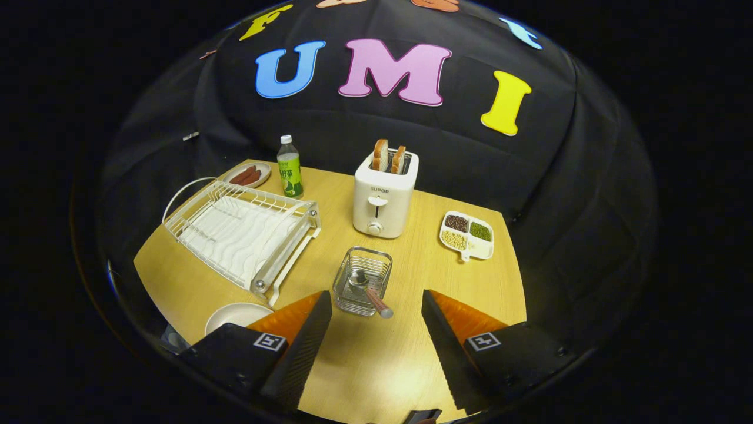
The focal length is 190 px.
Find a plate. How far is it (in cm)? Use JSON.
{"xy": [239, 314], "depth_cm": 23.6}
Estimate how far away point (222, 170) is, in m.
0.77
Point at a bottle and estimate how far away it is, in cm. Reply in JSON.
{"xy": [289, 159], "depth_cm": 43.5}
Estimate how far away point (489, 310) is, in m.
0.30
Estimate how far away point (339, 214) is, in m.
0.50
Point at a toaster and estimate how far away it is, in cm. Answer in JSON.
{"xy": [383, 193], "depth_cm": 36.2}
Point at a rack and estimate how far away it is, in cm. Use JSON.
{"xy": [242, 225], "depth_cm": 41.5}
